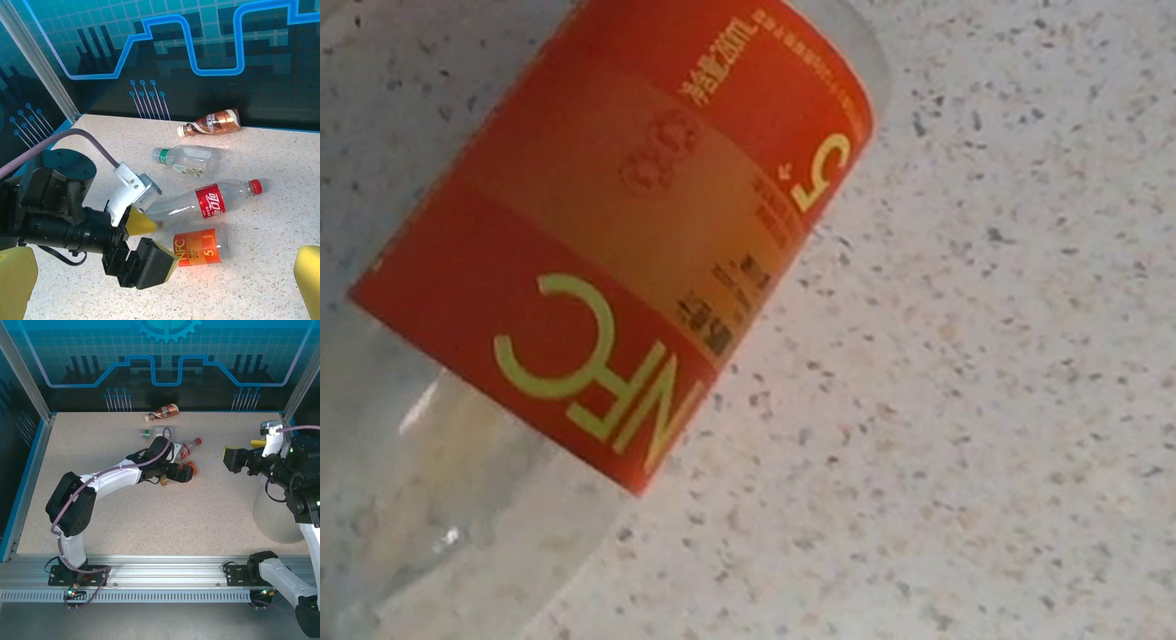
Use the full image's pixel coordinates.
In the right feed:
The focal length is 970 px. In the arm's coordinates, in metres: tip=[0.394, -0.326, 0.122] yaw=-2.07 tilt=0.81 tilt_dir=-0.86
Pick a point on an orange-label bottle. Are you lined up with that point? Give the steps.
Orange-label bottle: pixel (617, 271)
Going straight down, the gripper lands at: (623, 516)
Offset right in the image: about -0.005 m
Offset up in the image: about 0.034 m
Image right, in the arm's axes = (cos(yaw), sin(yaw)) = (cos(-2.07), sin(-2.07)) = (-0.479, -0.878)
Image up, in the arm's axes = (-sin(yaw), cos(yaw)) = (0.878, -0.479)
Move = offset right * image right + offset up * image up = -0.005 * (-0.479, -0.878) + 0.034 * (0.878, -0.479) = (0.032, -0.012) m
Target = tip + move = (0.394, -0.326) + (0.032, -0.012) = (0.426, -0.338) m
Distance to move = sqrt(0.032^2 + (-0.012)^2) = 0.034 m
Lined up (within 0.02 m)? 0.034 >= 0.02, so no
